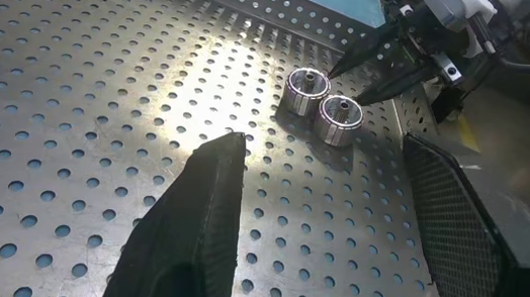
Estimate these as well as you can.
Prompt: From this vantage point, how far off is the metal roller near (339,117)? Roughly is fine.
Response: 12 inches

Prompt: Determine whether the metal roller near (339,117) is wider than 2 inches.
Response: no

